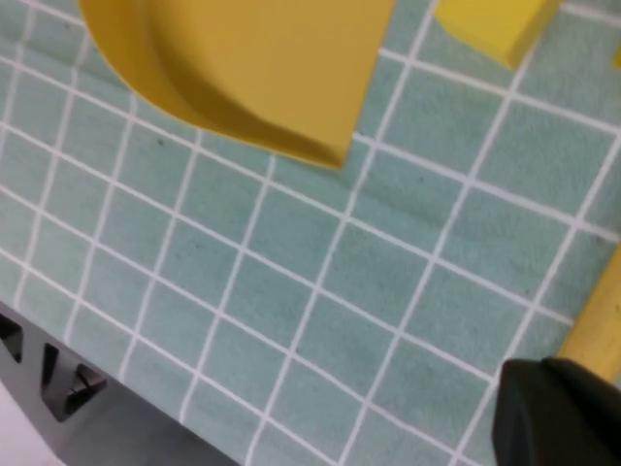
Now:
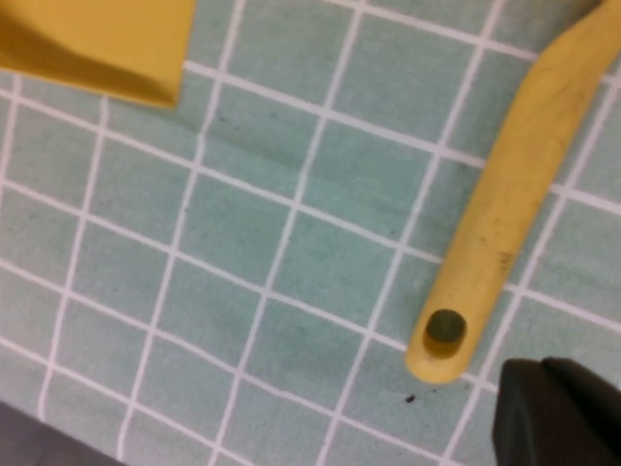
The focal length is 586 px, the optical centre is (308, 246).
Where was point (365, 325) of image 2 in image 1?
[491, 374]
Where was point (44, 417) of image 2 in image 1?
[184, 420]
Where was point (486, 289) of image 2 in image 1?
[614, 354]
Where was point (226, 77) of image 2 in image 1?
[381, 145]
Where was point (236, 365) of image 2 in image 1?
[364, 395]
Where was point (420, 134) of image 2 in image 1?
[559, 207]
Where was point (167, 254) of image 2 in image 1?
[311, 290]
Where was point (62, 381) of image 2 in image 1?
[205, 389]
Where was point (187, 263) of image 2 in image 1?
[329, 299]
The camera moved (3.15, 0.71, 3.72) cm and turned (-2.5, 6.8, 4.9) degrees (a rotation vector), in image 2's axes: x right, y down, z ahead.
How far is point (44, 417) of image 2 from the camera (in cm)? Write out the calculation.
Match in image 1: (184, 420)
Lens distortion: small
With the camera's turn undone = (184, 420) rotated by (2.5, -6.8, -4.9) degrees = (126, 411)
Disparity in x = 126 − 44 = 82 px
Pixels from centre = 126 − 308 = -182 px
Depth = (focal length × move right − pixels from centre × move ahead) / disparity = (586 × 3.15 − (-182) × 3.72) / 82 = (1845.9 − (-677.04)) / 82 = 2522.94 / 82 = 30.8 cm
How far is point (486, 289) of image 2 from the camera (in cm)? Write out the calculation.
Match in image 1: (614, 354)
Lens distortion: small
With the camera's turn undone = (614, 354) rotated by (2.5, -6.8, -4.9) degrees = (535, 301)
Disparity in x = 535 − 486 = 49 px
Pixels from centre = 535 − 308 = 227 px
Depth = (focal length × move right − pixels from centre × move ahead) / disparity = (586 × 3.15 − 227 × 3.72) / 49 = (1845.9 − 844.44) / 49 = 1001.46 / 49 = 20.4 cm
